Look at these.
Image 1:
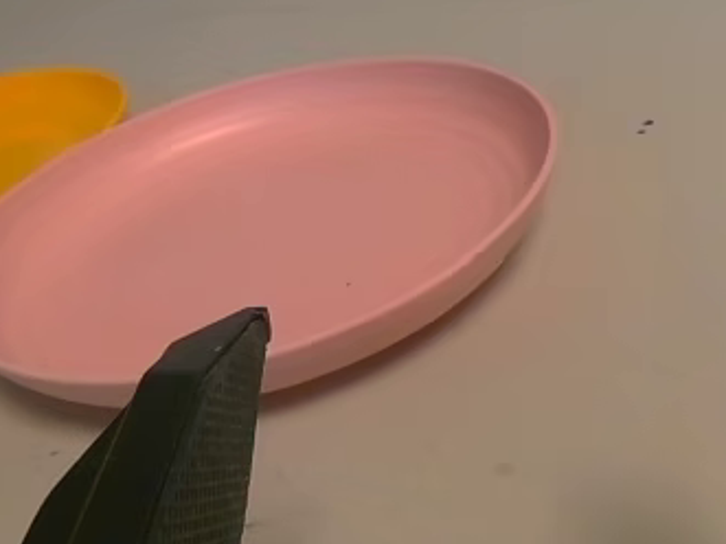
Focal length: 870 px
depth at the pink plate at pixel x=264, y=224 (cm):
29.8
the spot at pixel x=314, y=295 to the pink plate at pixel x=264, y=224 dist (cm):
5.2
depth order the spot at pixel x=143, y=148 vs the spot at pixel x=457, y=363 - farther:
spot at pixel x=143, y=148
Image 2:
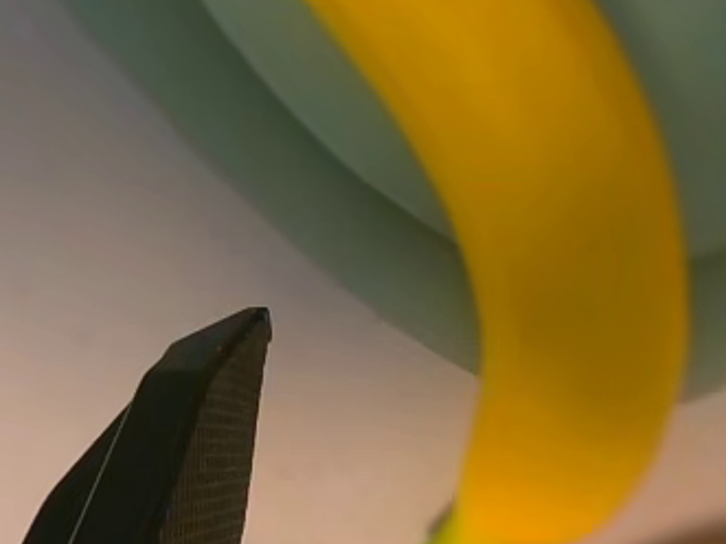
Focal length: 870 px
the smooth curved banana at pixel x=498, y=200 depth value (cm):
14.8
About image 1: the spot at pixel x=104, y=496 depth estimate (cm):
8.9
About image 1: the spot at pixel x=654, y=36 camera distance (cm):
36.8
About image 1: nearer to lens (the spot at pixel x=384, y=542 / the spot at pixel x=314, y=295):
spot at pixel x=384, y=542
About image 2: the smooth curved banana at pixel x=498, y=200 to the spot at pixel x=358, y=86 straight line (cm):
3.4
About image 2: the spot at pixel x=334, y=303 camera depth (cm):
17.2
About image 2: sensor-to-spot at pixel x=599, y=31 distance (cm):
14.3
